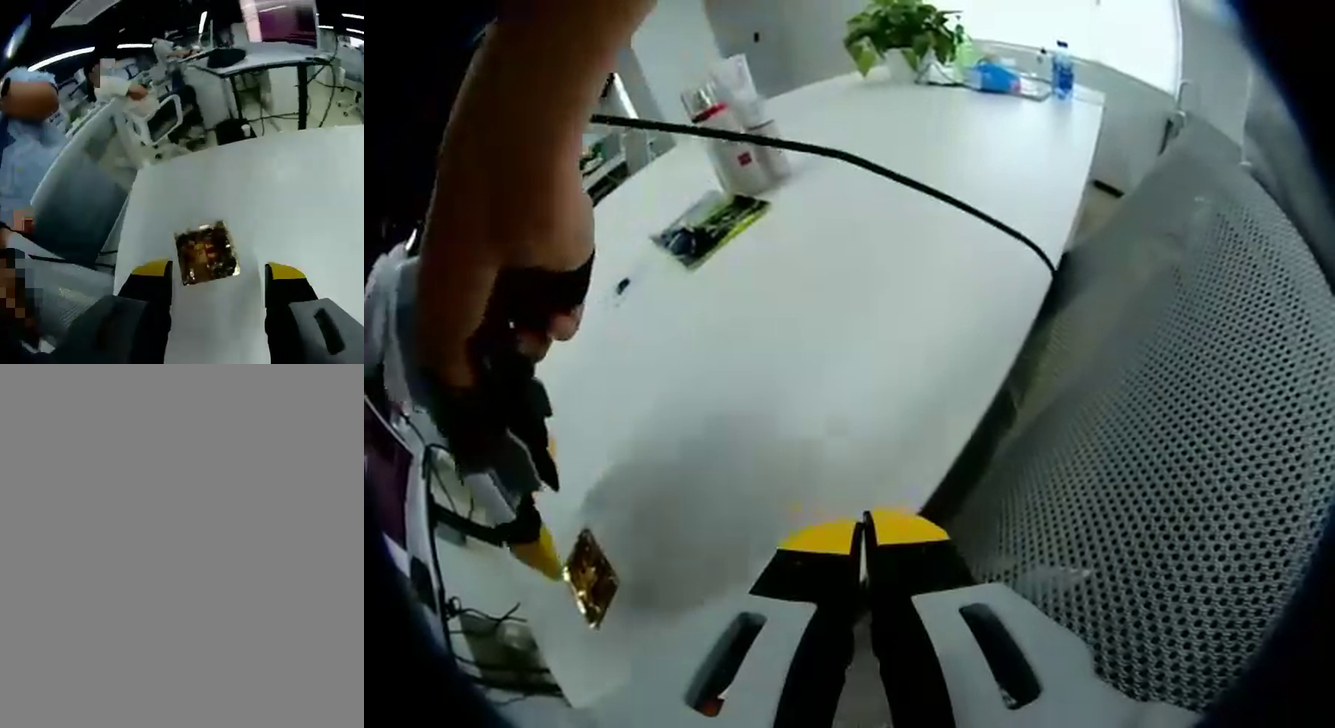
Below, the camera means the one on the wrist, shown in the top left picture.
Q: What's the as-the-crow-flies distance from the surface at (255, 178) to the small gold packet @ (206, 252) in cm? Reply in plain English.
A: 11.4 centimeters or so.
Q: What's the as-the-crow-flies distance from the surface at (320, 250) to the surface at (181, 91) in cm? Reply in plain English.
A: 138.6 centimeters or so.
Q: What's the as-the-crow-flies distance from the surface at (343, 213) to the surface at (287, 239) in cm? Reply in plain English.
A: 8.1 centimeters or so.
Q: What's the as-the-crow-flies distance from the surface at (108, 208) to the surface at (339, 122) in cm? Reply in plain English.
A: 215.0 centimeters or so.
Q: What's the camera depth reading for the surface at (255, 178) in cm? Reply in plain English.
A: Close to 19.2 centimeters.
Q: Estimate the camera's range to the small gold packet @ (206, 252). Report lengths in cm. Reply in plain English.
A: The small gold packet @ (206, 252) sits about 15.5 centimeters away.
Q: How far off is the surface at (343, 213) from whoever took this picture in cm? Reply in plain English.
A: Roughly 10.7 centimeters from the viewpoint.
